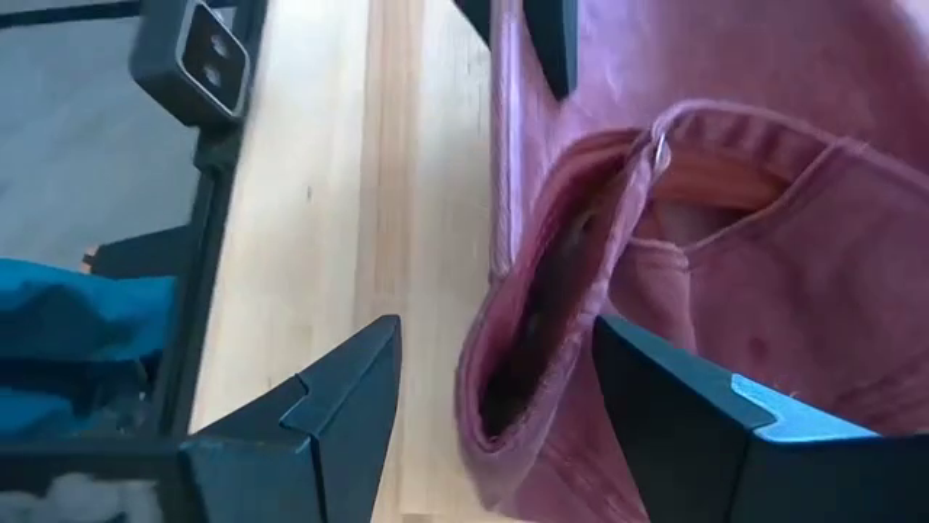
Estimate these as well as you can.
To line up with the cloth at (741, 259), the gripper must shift right.
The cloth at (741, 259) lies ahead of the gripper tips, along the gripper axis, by 3 inches.
